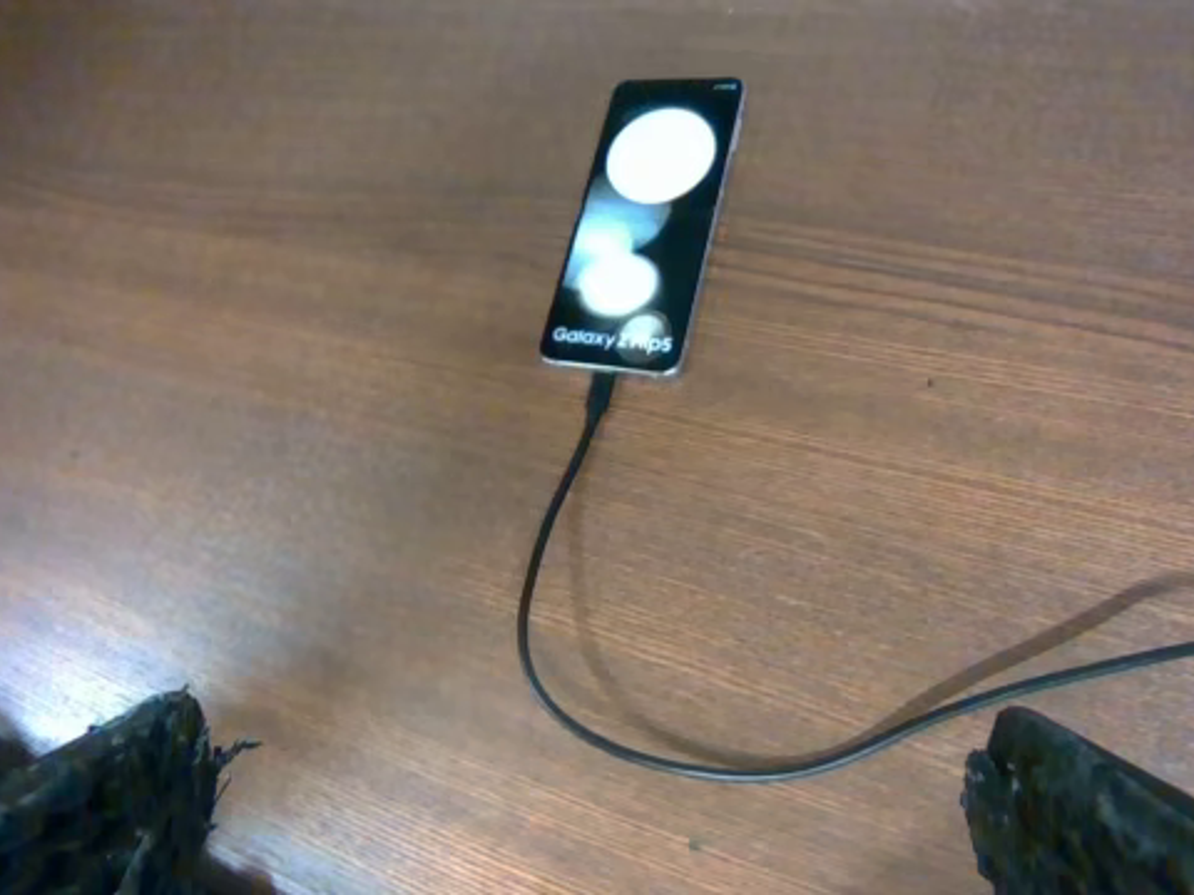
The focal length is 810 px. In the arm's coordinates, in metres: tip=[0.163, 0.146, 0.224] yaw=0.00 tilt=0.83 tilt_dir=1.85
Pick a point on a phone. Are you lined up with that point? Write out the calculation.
Phone: at (618, 331)
Going straight down, the gripper lands at: (781, 746)
Error right in the image ≈ -0.063 m
Error up in the image ≈ 0.183 m
Image right, in the arm's axes = (cos(yaw), sin(yaw)) = (cos(0.00), sin(0.00)) = (1.000, 0.000)
Image up, in the arm's axes = (-sin(yaw), cos(yaw)) = (0.000, 1.000)
Move = error right × image right + error up × image up = -0.063 × (1.000, 0.000) + 0.183 × (0.000, 1.000) = (-0.063, 0.183) m
Target = tip + move = (0.163, 0.146) + (-0.063, 0.183) = (0.100, 0.329) m
Length of the move = √((-0.063)² + 0.183²) = 0.194 m
Lined up (within 0.02 m)? 0.194 ≥ 0.02, so no
